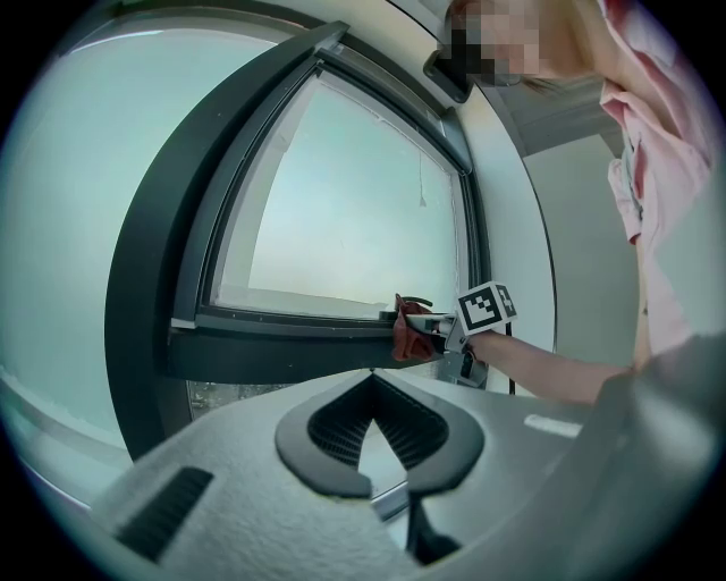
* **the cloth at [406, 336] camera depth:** 0.32 m.
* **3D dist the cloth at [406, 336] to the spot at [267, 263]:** 0.29 m.
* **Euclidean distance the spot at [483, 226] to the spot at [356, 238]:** 0.62 m.
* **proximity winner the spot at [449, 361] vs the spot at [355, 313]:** The spot at [449, 361].
